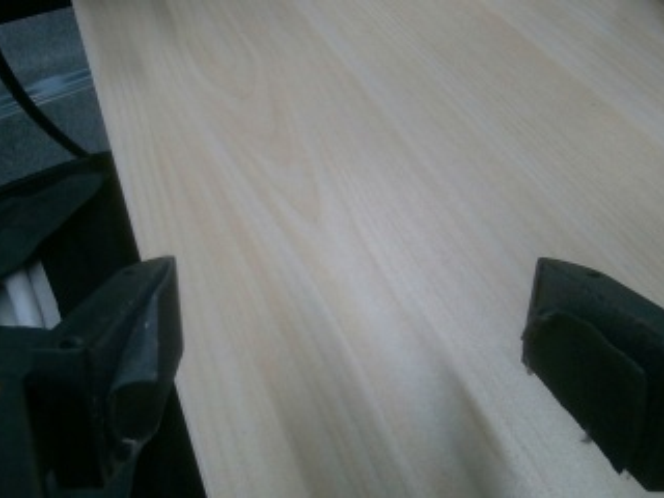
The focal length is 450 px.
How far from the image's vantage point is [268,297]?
14.7 cm

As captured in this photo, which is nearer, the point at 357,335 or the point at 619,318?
the point at 619,318

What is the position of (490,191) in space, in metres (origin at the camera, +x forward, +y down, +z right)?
(0.167, -0.021, 0.058)

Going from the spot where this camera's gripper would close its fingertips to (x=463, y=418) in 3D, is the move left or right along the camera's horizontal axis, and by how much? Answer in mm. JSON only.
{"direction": "right", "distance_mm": 33}

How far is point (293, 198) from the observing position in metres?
0.17

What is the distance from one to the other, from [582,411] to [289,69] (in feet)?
0.61

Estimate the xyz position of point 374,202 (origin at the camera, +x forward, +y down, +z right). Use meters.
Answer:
(0.167, -0.017, 0.015)

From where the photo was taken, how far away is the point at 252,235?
16.2 centimetres

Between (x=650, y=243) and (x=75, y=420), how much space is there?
0.17 metres

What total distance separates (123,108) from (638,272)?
0.701 ft

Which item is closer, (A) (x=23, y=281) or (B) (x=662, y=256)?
(B) (x=662, y=256)

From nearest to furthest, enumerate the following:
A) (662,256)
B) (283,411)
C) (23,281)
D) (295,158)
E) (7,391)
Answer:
1. (7,391)
2. (283,411)
3. (662,256)
4. (295,158)
5. (23,281)

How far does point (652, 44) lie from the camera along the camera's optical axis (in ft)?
0.68

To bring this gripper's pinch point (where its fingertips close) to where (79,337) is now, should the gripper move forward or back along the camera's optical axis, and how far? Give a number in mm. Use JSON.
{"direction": "back", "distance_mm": 49}

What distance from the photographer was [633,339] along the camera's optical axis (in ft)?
0.22

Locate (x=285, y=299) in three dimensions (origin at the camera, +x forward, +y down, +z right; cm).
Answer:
(14.7, 1.7, -1.5)

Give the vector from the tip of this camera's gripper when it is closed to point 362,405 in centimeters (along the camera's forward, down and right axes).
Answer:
(1.5, 3.8, 0.5)

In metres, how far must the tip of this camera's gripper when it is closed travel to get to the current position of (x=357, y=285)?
0.04

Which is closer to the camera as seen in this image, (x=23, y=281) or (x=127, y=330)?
(x=127, y=330)

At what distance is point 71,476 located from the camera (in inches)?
2.51

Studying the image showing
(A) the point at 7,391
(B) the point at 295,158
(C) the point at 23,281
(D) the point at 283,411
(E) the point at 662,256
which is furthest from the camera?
(C) the point at 23,281

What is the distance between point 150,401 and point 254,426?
57mm

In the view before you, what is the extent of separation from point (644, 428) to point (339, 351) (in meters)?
0.08

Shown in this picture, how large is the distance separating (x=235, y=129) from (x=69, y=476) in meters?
0.15

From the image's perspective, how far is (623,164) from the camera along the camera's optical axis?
0.17m

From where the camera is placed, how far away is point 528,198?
165mm

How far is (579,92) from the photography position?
0.634 feet
